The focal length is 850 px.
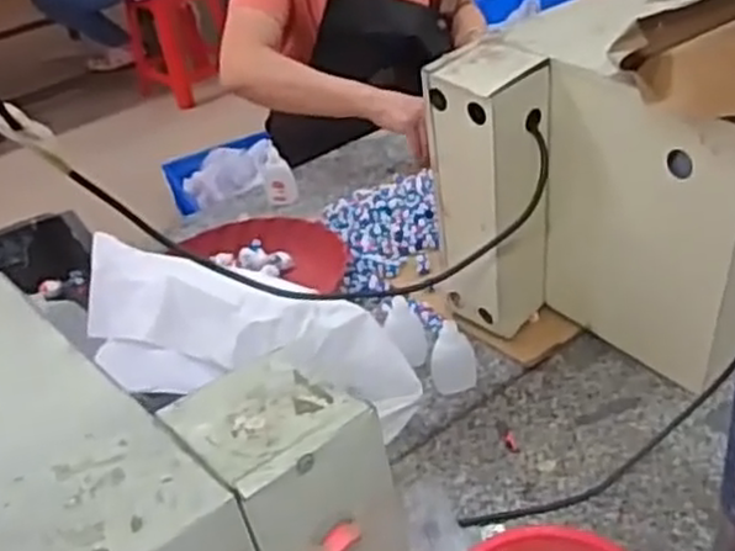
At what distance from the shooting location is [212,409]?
1.456 feet

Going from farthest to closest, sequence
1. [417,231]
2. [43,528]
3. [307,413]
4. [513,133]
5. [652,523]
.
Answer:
[417,231] → [513,133] → [652,523] → [307,413] → [43,528]

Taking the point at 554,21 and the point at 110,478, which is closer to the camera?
the point at 110,478

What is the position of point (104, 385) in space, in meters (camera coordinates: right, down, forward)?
(-0.142, 0.060, 0.471)

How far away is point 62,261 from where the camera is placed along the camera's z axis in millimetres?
1117

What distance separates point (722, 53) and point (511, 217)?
0.792ft

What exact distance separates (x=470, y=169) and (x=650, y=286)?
20.7cm

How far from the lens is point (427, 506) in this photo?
0.687 m

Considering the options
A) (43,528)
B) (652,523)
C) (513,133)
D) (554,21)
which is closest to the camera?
(43,528)

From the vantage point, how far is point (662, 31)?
704mm

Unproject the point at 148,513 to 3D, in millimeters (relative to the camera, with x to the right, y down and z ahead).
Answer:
(-99, 109, 389)

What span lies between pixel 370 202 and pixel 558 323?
1.136ft

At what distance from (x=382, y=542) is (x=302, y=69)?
3.250 feet

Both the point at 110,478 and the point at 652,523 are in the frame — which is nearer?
the point at 110,478

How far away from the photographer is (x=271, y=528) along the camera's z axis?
41.4 centimetres

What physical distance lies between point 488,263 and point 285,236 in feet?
1.200

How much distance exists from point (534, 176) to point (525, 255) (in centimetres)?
14.3

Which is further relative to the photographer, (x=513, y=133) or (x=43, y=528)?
(x=513, y=133)

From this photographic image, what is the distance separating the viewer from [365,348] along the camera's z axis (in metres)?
0.806

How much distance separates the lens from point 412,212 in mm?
1115

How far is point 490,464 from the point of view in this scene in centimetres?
76.9

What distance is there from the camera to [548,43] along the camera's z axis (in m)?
0.799

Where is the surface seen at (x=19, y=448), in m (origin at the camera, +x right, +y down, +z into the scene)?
(-0.174, 0.088, 0.437)
